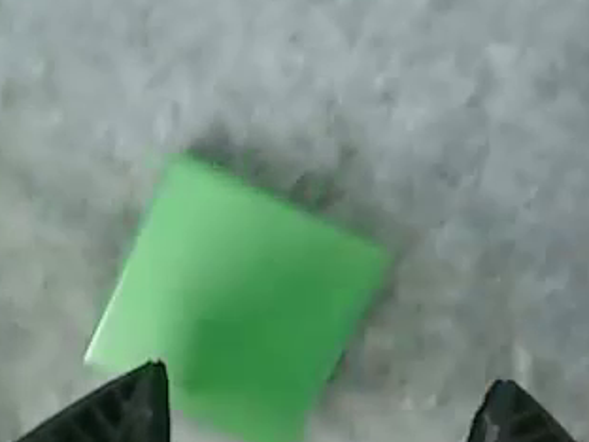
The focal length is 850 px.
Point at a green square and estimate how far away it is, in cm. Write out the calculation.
Location: (244, 291)
Opposite edges: (129, 256), (339, 357)
Size in the image = sqrt((339 - 129)^2 + (357 - 256)^2) = 233 px
Real size: about 3.6 cm
Depth = focal length * real size / size in the image = 850 * 3.6 / 233 = 13.1 cm
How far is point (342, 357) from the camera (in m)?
0.140
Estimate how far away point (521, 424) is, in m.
0.111
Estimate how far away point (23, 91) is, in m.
0.131
